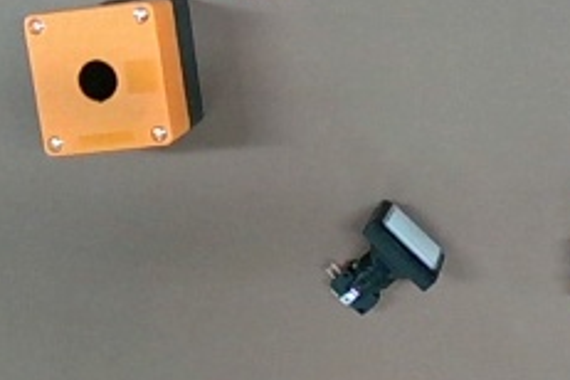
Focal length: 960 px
1. Determine the physical width of the orange box @ column 117, row 82. In mm, please.
87 mm.
